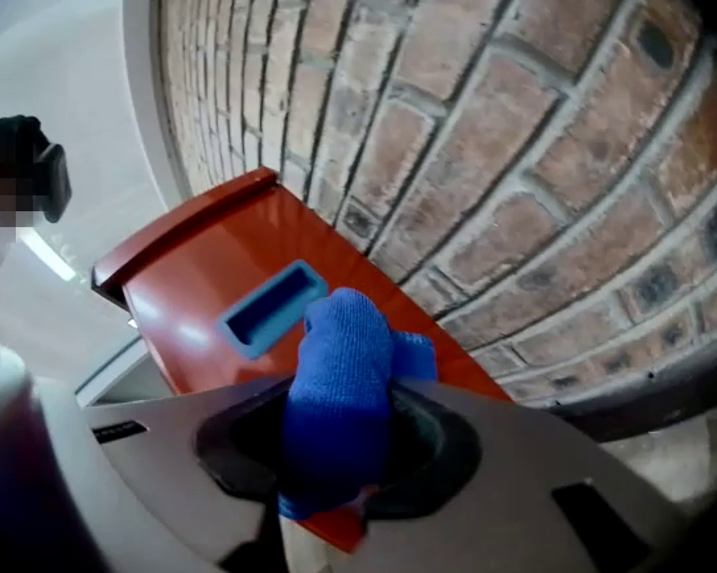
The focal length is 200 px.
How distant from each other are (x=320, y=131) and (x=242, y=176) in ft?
0.320

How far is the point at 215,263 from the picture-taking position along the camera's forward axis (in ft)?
0.424

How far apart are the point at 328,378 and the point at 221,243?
0.139m

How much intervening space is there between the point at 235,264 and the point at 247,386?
0.320 ft

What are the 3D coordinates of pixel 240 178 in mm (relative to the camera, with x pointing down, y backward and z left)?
(-106, -161, 115)

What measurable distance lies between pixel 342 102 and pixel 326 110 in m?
0.022

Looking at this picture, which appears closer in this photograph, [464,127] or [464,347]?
[464,127]

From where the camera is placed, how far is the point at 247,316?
0.401 feet

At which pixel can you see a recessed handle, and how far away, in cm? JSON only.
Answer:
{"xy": [271, 305], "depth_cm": 13.1}

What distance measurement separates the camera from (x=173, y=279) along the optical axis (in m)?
0.112

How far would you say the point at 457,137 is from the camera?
0.118 meters

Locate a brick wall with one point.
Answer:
(506, 104)

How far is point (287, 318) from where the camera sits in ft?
0.428

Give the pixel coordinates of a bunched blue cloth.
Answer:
[337, 369]

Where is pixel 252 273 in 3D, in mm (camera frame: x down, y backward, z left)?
(-9, -137, 79)

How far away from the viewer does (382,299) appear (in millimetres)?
167

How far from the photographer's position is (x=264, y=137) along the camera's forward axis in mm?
229

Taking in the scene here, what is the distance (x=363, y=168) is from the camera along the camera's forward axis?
180 millimetres

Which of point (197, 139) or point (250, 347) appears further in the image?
point (197, 139)

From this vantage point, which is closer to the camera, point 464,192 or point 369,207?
point 464,192
